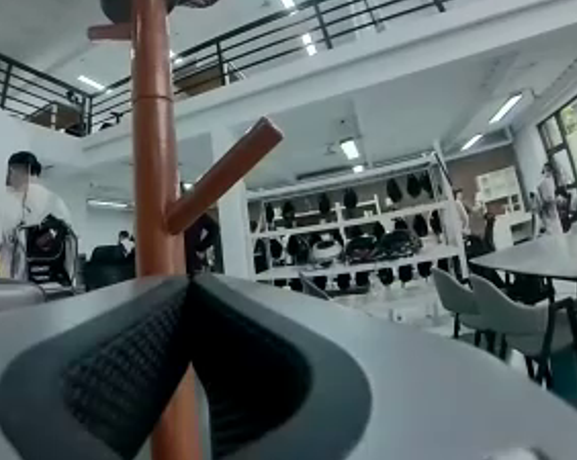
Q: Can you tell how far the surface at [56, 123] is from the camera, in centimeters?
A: 351.7 cm.
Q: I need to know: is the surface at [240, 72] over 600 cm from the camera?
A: No.
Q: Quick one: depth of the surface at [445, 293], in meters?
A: 1.843 m.
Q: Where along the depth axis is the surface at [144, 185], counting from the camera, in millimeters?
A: 179 mm.
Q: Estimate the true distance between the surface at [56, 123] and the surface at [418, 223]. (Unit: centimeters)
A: 486.3 cm.
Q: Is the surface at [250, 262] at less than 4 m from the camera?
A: Yes.
